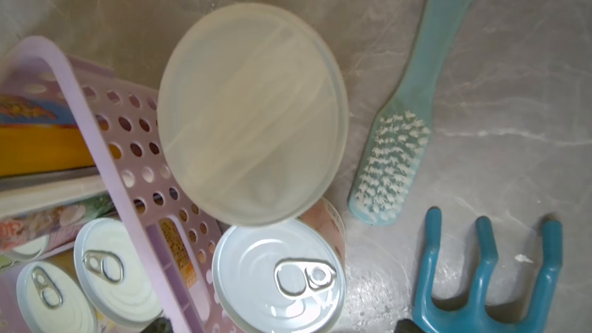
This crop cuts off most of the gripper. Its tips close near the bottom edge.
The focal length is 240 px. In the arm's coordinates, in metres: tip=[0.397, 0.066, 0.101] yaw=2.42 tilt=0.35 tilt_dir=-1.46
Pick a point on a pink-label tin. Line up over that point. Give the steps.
Pink-label tin: at (279, 279)
Going straight down, the gripper lands at: (297, 277)
Gap right in the picture ≈ -0.009 m
Gap up in the picture ≈ -0.003 m
Picture right, in the arm's axes = (cos(yaw), sin(yaw)) = (cos(2.42), sin(2.42)) = (-0.751, 0.661)
Picture up, in the arm's axes = (-sin(yaw), cos(yaw)) = (-0.661, -0.751)
Move = gap right × picture right + gap up × picture up = -0.009 × (-0.751, 0.661) + (-0.003) × (-0.661, -0.751) = (0.009, -0.004) m
New position = tip + move = (0.397, 0.066) + (0.009, -0.004) = (0.406, 0.062) m
Distance to move = √(0.009² + (-0.004)²) = 0.010 m
Lined up already (within 0.02 m)? 0.010 < 0.02, so yes
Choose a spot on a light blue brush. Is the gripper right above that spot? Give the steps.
Light blue brush: at (394, 130)
Going straight down, the gripper lands at: (297, 277)
Gap right in the picture ≈ 0.049 m
Gap up in the picture ≈ 0.074 m
Picture right, in the arm's axes = (cos(yaw), sin(yaw)) = (cos(2.42), sin(2.42)) = (-0.751, 0.661)
Picture up, in the arm's axes = (-sin(yaw), cos(yaw)) = (-0.661, -0.751)
Move = gap right × picture right + gap up × picture up = 0.049 × (-0.751, 0.661) + 0.074 × (-0.661, -0.751) = (-0.086, -0.023) m
New position = tip + move = (0.397, 0.066) + (-0.086, -0.023) = (0.311, 0.043) m
Distance to move = √((-0.086)² + (-0.023)²) = 0.089 m
Lined up (within 0.02 m)? 0.089 ≥ 0.02, so no
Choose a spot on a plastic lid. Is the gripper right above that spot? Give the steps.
Plastic lid: at (251, 111)
Going straight down, the gripper lands at: (297, 277)
Gap right in the picture ≈ -0.014 m
Gap up in the picture ≈ 0.080 m
Picture right, in the arm's axes = (cos(yaw), sin(yaw)) = (cos(2.42), sin(2.42)) = (-0.751, 0.661)
Picture up, in the arm's axes = (-sin(yaw), cos(yaw)) = (-0.661, -0.751)
Move = gap right × picture right + gap up × picture up = -0.014 × (-0.751, 0.661) + 0.080 × (-0.661, -0.751) = (-0.042, -0.069) m
New position = tip + move = (0.397, 0.066) + (-0.042, -0.069) = (0.355, -0.003) m
Distance to move = √((-0.042)² + (-0.069)²) = 0.081 m
Lined up (within 0.02 m)? 0.081 ≥ 0.02, so no
